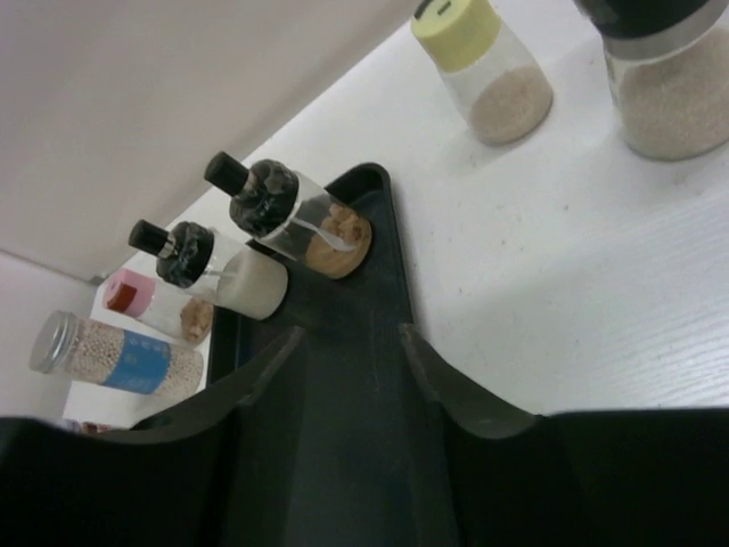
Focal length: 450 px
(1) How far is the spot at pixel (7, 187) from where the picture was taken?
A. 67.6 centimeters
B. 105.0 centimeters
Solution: A
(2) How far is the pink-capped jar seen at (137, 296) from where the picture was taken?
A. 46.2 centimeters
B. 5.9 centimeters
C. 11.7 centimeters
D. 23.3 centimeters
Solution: A
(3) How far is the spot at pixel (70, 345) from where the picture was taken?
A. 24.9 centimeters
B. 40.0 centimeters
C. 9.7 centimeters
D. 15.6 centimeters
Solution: B
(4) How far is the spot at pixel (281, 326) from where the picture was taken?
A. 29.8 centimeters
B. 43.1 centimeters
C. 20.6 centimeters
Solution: B
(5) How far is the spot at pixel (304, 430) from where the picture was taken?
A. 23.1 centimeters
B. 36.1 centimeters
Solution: B
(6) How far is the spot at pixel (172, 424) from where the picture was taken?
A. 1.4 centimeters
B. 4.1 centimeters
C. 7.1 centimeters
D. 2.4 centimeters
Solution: C
